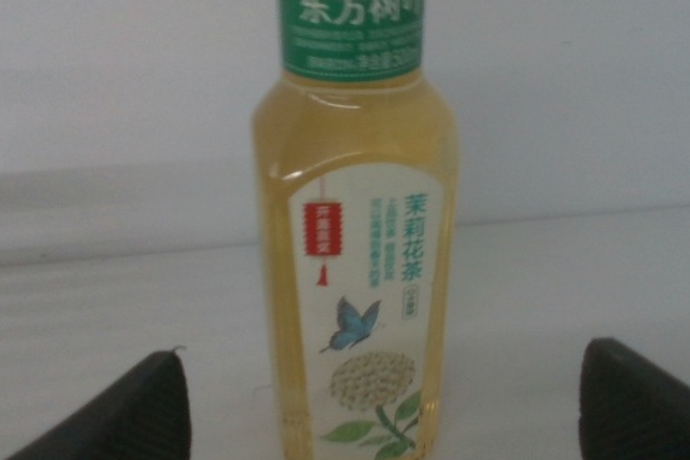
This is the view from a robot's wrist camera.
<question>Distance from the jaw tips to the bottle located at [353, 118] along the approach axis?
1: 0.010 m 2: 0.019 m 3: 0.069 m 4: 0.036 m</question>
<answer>3: 0.069 m</answer>
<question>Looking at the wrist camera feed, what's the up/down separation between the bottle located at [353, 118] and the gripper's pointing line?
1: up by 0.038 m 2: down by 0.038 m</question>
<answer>1: up by 0.038 m</answer>
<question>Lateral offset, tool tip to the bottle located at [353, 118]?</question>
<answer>Left by 0.006 m</answer>
